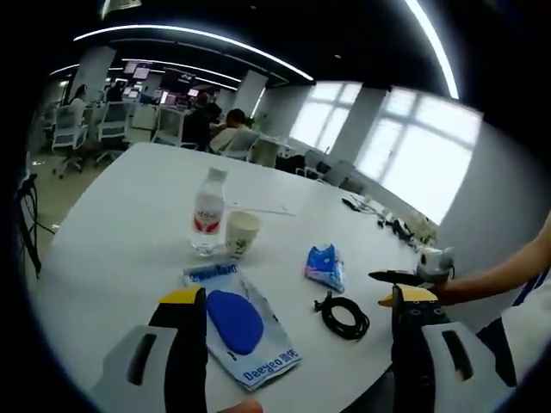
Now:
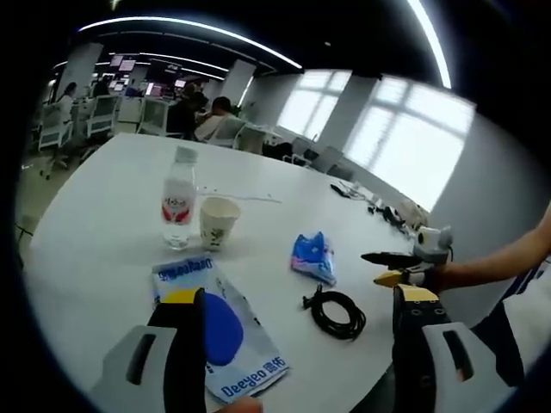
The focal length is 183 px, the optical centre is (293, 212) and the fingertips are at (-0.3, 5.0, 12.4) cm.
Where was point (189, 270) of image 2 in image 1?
[217, 274]
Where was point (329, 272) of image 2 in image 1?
[338, 280]
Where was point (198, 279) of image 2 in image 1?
[224, 281]
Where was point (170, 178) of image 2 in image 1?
[202, 193]
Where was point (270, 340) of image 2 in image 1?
[286, 335]
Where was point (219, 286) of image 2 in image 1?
[243, 288]
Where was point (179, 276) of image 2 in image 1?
[207, 279]
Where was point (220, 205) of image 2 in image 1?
[247, 219]
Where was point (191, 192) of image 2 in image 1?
[221, 206]
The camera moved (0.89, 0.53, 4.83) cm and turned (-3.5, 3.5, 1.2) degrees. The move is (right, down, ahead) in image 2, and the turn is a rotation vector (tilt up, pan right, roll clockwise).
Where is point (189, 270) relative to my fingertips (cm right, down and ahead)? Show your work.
Match in image 1: (217, 274)
Lens distortion: too large to triangulate
Depth by eye ~ 23.2 cm
Right of the camera ~ -15.6 cm
Down from the camera ~ 8.7 cm
From the fingertips = (right, down, depth) - fingertips = (-15.6, 8.7, 23.2) - (-0.3, 5.0, 12.4) = (-15.3, 3.7, 10.8) cm
Would the fingertips close on that exact spot? no
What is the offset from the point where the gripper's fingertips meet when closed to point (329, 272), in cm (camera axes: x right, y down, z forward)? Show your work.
Match in image 1: (338, 280)
Lens distortion: small
Without the rotation = (338, 280) rotated by (3.5, -3.5, -1.2) degrees = (327, 266)
Shift in y = 266 - 272 = -6 px, too small to triangulate
Depth by eye ~ 36.4 cm
Right of the camera ~ 7.5 cm
Down from the camera ~ 12.6 cm
From the fingertips = (right, down, depth) - fingertips = (7.5, 12.6, 36.4) - (-0.3, 5.0, 12.4) = (7.8, 7.6, 24.0) cm
Would the fingertips close on that exact spot? no
